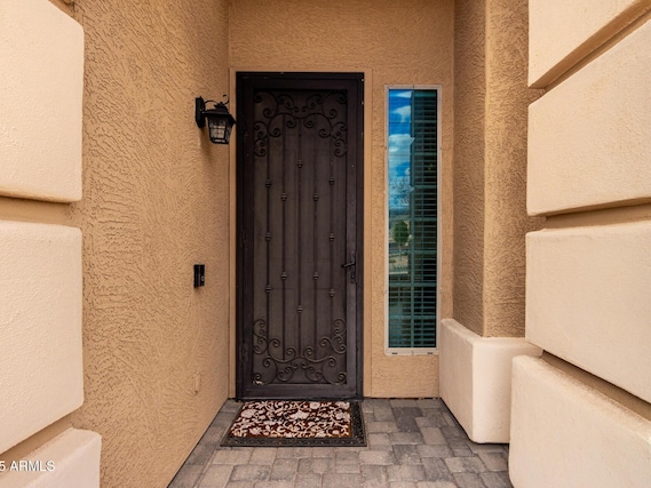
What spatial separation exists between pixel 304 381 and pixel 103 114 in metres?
2.78

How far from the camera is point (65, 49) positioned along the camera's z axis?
1319mm

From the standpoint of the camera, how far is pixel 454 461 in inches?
100

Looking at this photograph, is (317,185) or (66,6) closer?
(66,6)

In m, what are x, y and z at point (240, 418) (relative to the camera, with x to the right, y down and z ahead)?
(-0.69, 1.43, 3.22)

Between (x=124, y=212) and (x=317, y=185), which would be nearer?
(x=124, y=212)

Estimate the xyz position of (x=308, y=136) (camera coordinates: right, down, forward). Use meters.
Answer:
(-0.16, -1.01, 3.66)

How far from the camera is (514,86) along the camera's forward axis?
8.95 feet

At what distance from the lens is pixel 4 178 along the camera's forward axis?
1.08 meters

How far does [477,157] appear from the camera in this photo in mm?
2928

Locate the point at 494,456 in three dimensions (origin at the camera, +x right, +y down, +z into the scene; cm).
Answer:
(114, 144, 259)

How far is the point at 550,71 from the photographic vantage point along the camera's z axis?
188 centimetres

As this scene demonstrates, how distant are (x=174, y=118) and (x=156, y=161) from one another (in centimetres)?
39

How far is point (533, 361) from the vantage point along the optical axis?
2031 millimetres

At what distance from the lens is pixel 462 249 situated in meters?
3.28

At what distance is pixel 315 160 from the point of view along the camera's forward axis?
3.65 meters

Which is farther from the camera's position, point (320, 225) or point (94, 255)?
point (320, 225)

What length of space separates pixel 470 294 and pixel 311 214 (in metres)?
1.56

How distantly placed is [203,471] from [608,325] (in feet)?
7.85

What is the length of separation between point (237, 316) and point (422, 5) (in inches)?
131

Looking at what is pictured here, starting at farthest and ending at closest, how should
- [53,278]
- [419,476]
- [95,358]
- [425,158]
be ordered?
[425,158] → [419,476] → [95,358] → [53,278]

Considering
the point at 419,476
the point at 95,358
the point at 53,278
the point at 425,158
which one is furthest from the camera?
the point at 425,158

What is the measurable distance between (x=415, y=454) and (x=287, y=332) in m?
1.53
